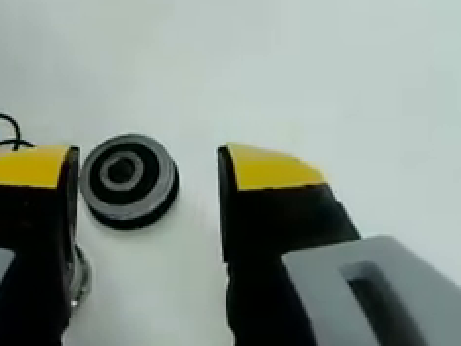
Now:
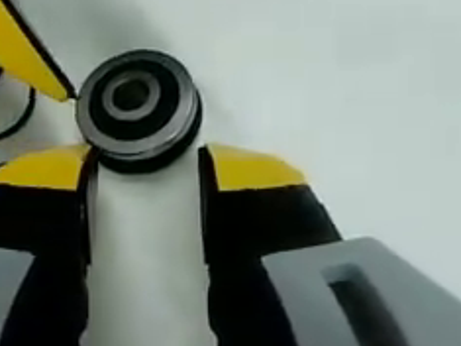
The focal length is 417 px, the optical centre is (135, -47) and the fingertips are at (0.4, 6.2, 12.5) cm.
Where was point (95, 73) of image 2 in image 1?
[92, 155]
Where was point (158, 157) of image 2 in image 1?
[146, 216]
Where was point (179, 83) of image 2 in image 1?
[159, 161]
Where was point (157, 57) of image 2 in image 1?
[142, 140]
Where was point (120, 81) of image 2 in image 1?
[113, 160]
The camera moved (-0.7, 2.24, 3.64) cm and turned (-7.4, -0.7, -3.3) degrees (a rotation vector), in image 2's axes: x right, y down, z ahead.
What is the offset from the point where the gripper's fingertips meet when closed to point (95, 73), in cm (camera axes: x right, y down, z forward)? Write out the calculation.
In image 1: (92, 155)
Lens distortion: too large to triangulate
Estimated depth ≈ 14.4 cm
Right of the camera ≈ -1.4 cm
Down from the camera ≈ 4.3 cm
From the fingertips = (right, down, depth) - fingertips = (-1.4, 4.3, 14.4) - (0.4, 6.2, 12.5) = (-1.8, -1.9, 1.9) cm
Between the fingers? no
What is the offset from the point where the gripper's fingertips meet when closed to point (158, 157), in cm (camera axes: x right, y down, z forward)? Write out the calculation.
In image 1: (146, 216)
Lens distortion: too large to triangulate
Estimated depth ≈ 12.1 cm
Right of the camera ≈ 0.7 cm
Down from the camera ≈ 6.4 cm
From the fingertips = (right, down, depth) - fingertips = (0.7, 6.4, 12.1) - (0.4, 6.2, 12.5) = (0.3, 0.2, -0.4) cm
Between the fingers? yes
